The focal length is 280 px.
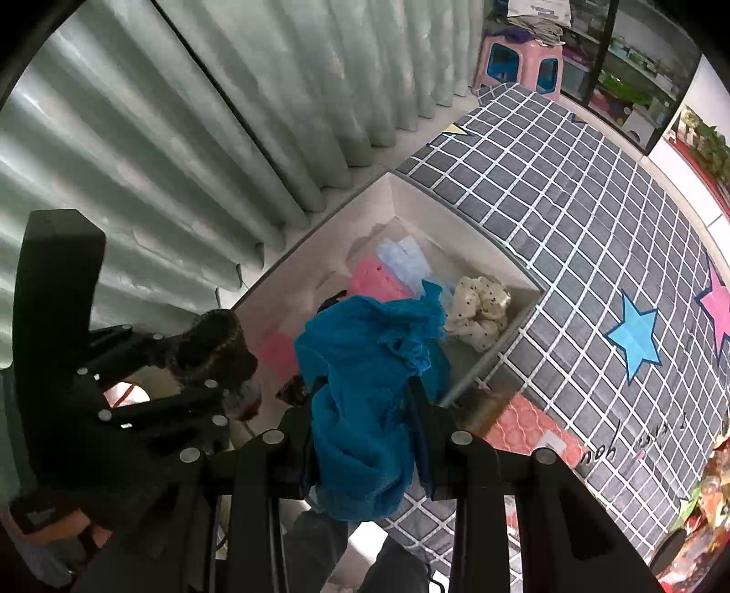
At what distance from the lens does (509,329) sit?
0.219 m

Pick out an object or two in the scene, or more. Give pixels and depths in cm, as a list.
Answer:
- bunched blue garment [370, 365]: 13.2 cm

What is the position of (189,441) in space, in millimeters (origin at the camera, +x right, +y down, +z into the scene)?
(-82, 60, 100)

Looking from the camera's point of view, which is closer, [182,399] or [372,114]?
[182,399]

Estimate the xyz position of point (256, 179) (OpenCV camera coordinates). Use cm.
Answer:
(-33.5, -39.7, 73.0)

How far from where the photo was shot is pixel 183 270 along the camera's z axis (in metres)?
0.754

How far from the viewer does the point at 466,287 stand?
0.892ft

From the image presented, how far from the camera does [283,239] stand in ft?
3.315

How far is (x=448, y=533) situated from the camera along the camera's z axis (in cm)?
24.4

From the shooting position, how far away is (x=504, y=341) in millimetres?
212

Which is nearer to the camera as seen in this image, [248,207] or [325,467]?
[325,467]

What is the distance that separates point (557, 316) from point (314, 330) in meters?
0.299

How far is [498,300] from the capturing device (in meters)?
0.243

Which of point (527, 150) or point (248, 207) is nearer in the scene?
point (527, 150)

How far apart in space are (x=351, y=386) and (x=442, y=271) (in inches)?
9.44

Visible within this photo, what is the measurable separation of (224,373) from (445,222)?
0.246 m

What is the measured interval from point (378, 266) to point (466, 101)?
1.366 meters

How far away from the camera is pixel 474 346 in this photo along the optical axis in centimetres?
26.4
